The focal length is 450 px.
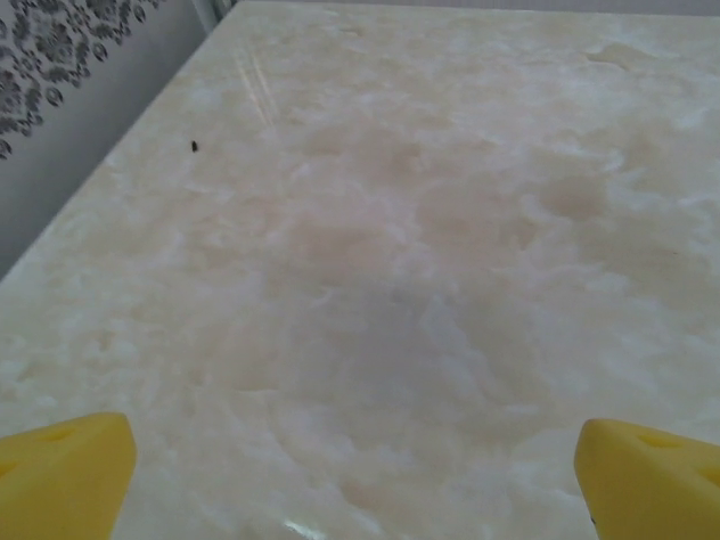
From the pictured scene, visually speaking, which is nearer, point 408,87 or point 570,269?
point 570,269

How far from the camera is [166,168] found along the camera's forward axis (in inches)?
13.75

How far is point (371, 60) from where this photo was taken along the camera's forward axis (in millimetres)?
381

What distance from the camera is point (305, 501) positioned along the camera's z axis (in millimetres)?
207

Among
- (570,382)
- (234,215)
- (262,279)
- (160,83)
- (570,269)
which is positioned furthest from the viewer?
(160,83)

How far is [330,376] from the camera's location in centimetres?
23.8

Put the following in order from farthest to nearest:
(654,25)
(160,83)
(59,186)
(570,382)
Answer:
(160,83) → (59,186) → (654,25) → (570,382)

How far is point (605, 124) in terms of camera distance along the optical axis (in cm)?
30.2

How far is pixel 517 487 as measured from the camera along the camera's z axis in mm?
197

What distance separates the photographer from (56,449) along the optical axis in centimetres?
7.2

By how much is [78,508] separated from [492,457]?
176 millimetres

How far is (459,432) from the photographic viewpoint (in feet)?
0.699

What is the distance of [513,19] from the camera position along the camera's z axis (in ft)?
1.250

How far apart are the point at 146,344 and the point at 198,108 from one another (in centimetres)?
21.9

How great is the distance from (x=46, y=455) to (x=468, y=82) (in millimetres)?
352

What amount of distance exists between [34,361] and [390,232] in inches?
9.32

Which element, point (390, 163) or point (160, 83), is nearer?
point (390, 163)

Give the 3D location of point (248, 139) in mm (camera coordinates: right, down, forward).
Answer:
(-88, -103, 352)

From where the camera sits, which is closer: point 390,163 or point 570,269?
point 570,269

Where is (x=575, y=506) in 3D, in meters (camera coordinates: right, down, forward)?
(0.092, 0.101, 0.190)

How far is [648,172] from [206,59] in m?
0.382

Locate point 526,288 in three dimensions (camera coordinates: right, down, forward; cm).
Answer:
(9.2, 1.0, 24.8)

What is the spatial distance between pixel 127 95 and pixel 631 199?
1.428 feet
